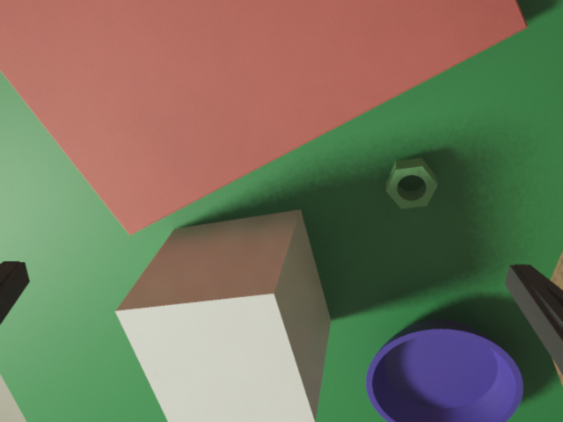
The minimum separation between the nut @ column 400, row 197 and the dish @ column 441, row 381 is 5.3 cm.
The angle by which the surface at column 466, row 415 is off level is 63 deg.
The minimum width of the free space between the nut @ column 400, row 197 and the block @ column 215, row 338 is 3.6 cm.
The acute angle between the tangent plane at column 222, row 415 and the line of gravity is 90 deg.
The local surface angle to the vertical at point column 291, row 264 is 0 deg.
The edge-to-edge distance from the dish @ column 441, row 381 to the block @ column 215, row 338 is 2.0 cm.
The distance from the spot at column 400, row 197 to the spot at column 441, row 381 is 9.6 cm.
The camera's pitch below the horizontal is 60 deg.
